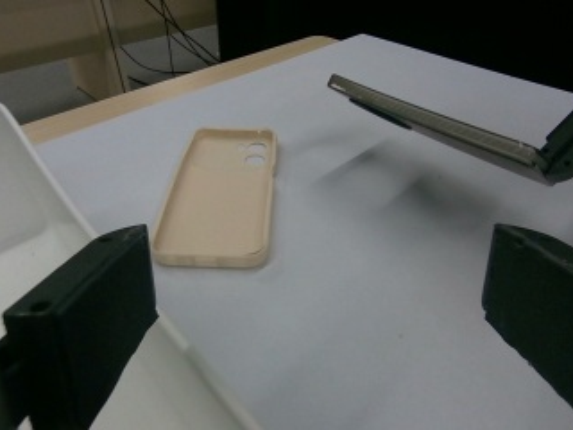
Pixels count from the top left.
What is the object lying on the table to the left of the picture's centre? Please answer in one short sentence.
It is an empty beige phone case.
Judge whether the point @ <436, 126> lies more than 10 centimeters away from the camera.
yes
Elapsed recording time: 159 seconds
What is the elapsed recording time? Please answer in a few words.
159 seconds
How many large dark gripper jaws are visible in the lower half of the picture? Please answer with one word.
Two
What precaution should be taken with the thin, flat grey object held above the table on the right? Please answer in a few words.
Grip it gently and avoid dropping it.
